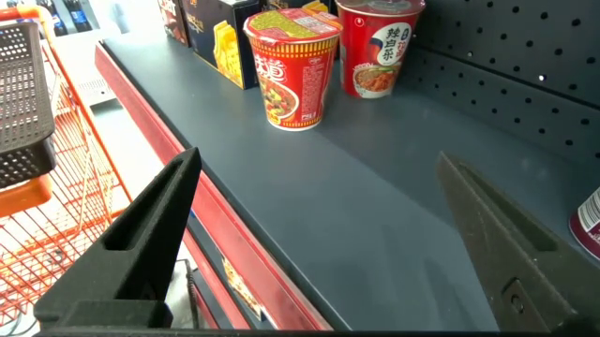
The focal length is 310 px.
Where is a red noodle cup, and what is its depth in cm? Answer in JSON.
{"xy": [292, 34], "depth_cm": 30.7}
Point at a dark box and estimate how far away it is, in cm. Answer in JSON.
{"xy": [216, 17], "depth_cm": 40.9}
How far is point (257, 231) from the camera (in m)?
0.274
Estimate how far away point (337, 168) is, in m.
0.321
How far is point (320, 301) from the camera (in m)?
0.226
